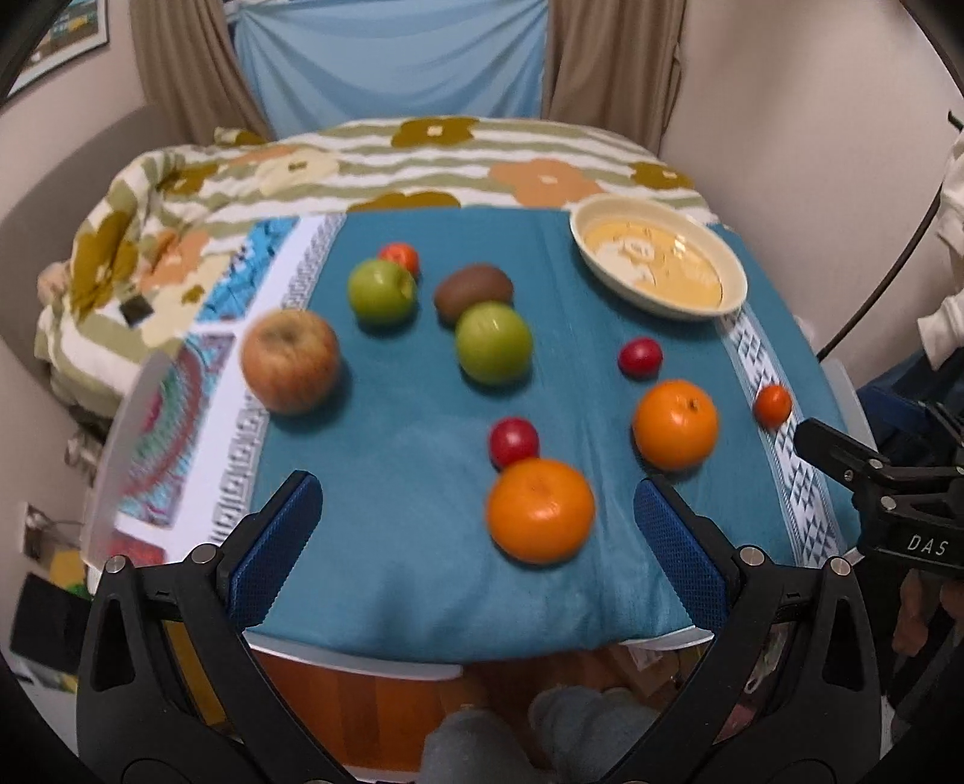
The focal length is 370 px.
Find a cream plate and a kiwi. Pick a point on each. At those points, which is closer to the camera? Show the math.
Cream plate: pixel (708, 281), depth ≈ 34.1 cm
Kiwi: pixel (476, 284), depth ≈ 27.6 cm
Compare the depths: 27.6 < 34.1
Closer to the camera: kiwi
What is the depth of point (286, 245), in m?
0.361
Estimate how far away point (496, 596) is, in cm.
17.8
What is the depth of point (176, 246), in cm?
69.8
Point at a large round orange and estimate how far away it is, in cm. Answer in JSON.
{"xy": [540, 512], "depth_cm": 16.8}
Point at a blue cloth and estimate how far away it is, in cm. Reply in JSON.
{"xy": [399, 573], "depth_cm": 18.4}
